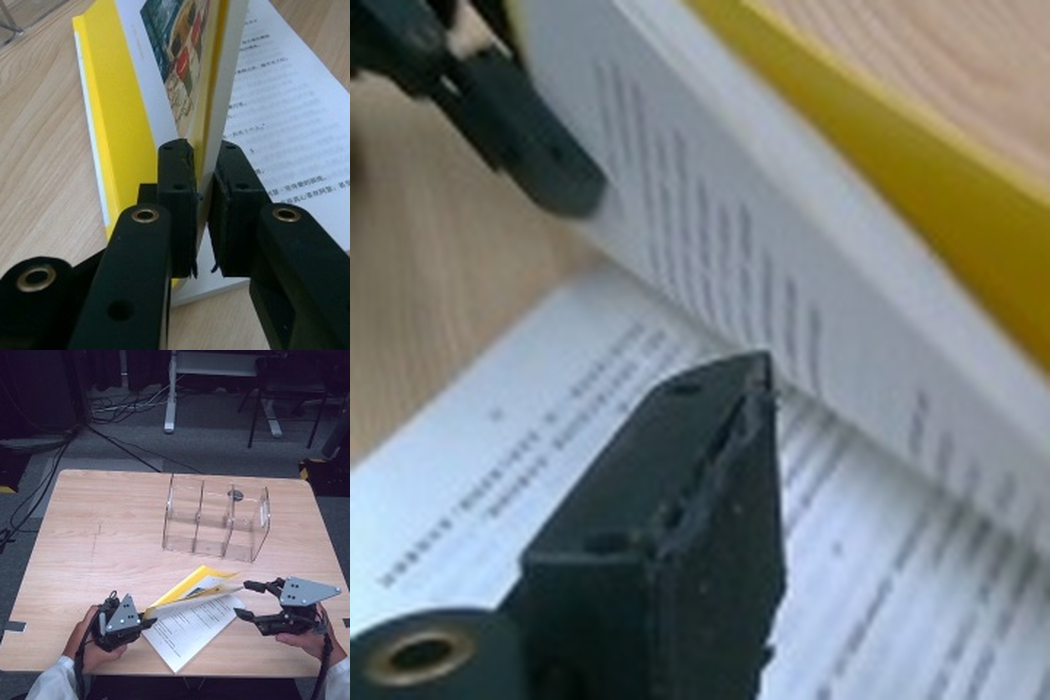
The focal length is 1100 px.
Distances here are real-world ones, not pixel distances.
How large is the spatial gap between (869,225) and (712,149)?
36 millimetres

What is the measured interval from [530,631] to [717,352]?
0.231 metres

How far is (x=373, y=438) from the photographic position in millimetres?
293

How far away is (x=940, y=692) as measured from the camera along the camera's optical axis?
222mm

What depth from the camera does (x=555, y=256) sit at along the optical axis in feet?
1.117

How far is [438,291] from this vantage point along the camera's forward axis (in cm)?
33.3

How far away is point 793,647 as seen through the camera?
0.235 m

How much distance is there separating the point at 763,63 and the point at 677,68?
0.016 meters

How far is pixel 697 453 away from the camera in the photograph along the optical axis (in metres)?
0.085

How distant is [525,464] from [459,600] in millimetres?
40

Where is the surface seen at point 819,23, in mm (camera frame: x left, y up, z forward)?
(-48, 130, 438)

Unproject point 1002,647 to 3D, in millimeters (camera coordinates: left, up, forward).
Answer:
(-64, -64, 228)

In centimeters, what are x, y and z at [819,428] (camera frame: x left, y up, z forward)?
(-3.0, -2.0, 27.7)

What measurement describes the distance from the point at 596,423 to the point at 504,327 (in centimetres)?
4.7

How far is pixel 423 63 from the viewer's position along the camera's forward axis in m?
0.255

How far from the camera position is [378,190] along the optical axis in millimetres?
370

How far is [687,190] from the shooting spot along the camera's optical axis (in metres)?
0.228
